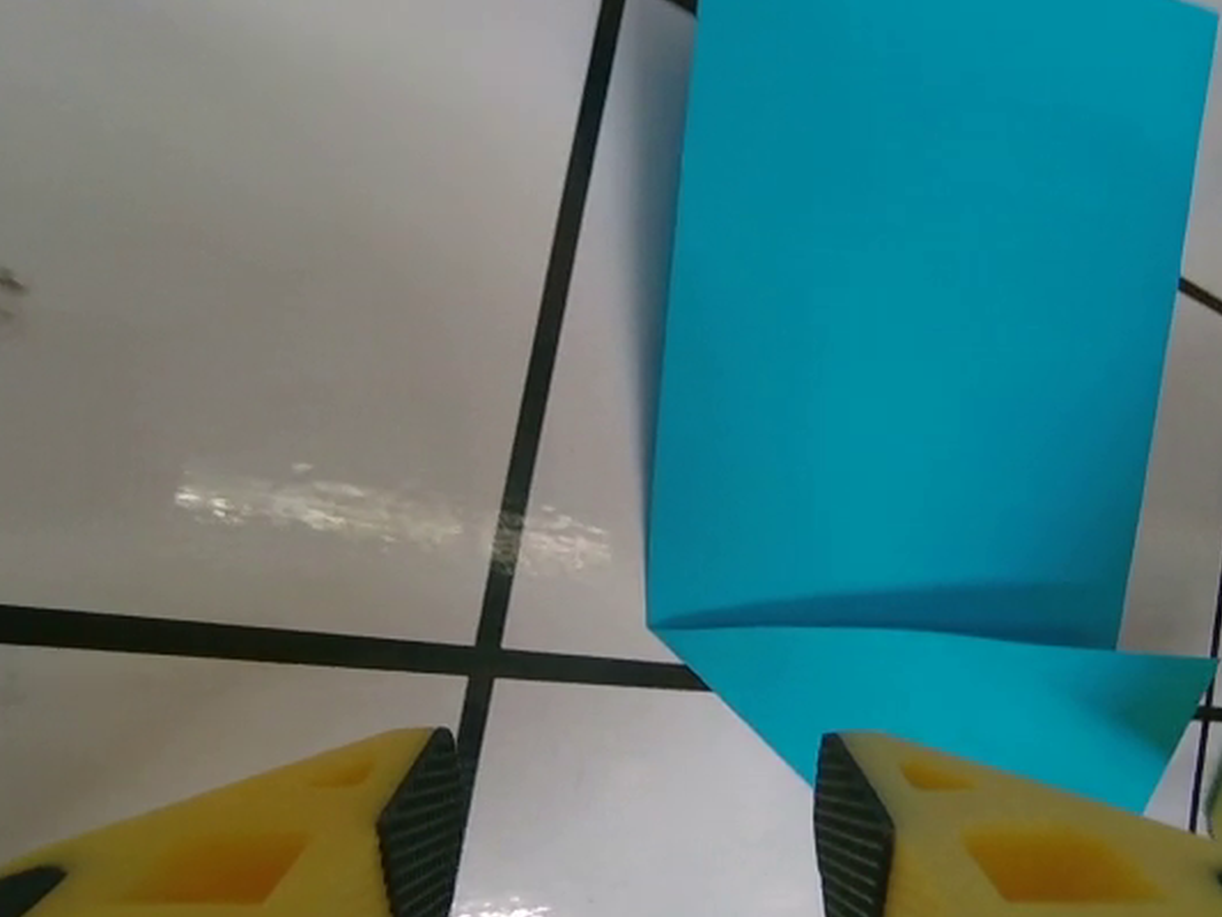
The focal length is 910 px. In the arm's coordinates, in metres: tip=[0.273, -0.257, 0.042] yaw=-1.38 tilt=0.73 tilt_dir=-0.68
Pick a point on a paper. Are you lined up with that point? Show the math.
Paper: at (929, 297)
Going straight down, the gripper lands at: (494, 692)
Gap right in the picture ≈ 0.072 m
Gap up in the picture ≈ 0.056 m
Picture right, in the arm's axes = (cos(yaw), sin(yaw)) = (cos(-1.38), sin(-1.38)) = (0.190, -0.982)
Picture up, in the arm's axes = (-sin(yaw), cos(yaw)) = (0.982, 0.190)
Move = gap right × picture right + gap up × picture up = 0.072 × (0.190, -0.982) + 0.056 × (0.982, 0.190) = (0.069, -0.060) m
Goal = tip + move = (0.273, -0.257) + (0.069, -0.060) = (0.342, -0.317) m
Distance to move = √(0.069² + (-0.060)²) = 0.091 m
Lined up (within 0.02 m)? 0.091 ≥ 0.02, so no
